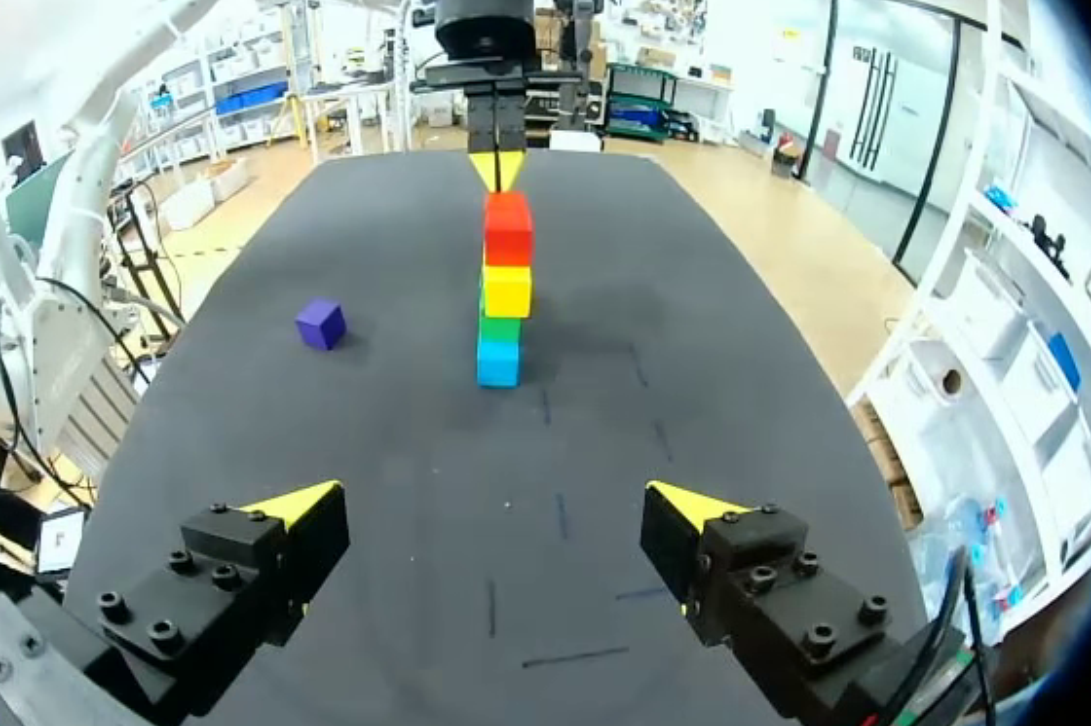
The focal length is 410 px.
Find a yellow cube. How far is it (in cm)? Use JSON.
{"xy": [507, 285], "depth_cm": 26.6}
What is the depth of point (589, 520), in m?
0.236
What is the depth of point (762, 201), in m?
2.766
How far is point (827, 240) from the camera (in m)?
2.394
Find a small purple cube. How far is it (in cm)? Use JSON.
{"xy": [322, 320], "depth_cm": 31.9}
